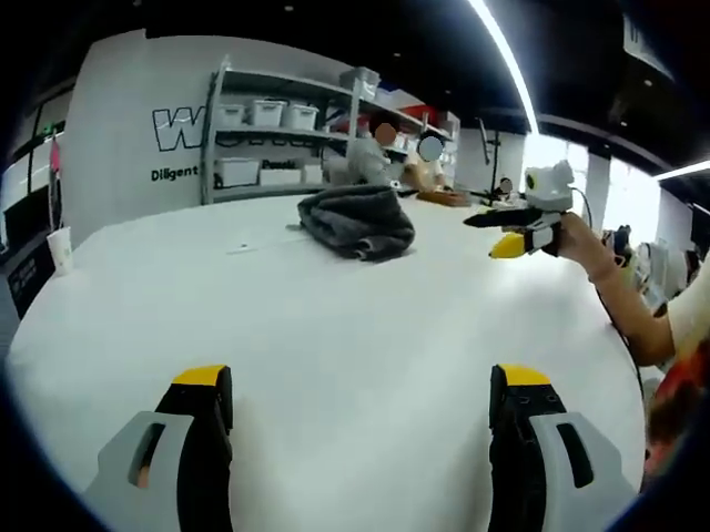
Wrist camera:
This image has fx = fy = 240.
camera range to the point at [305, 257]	13.5 in
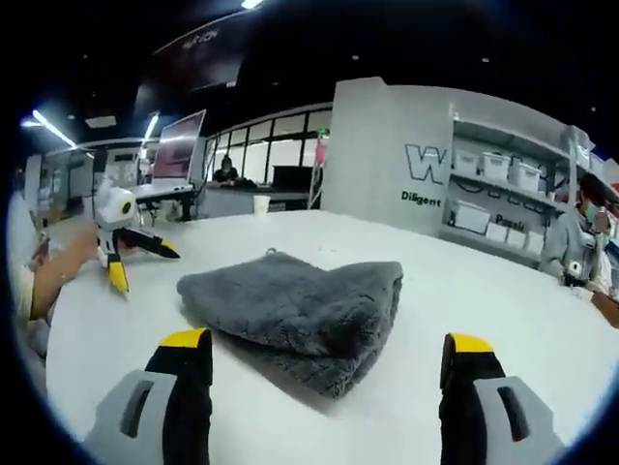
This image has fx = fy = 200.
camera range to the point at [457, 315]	10.5 in
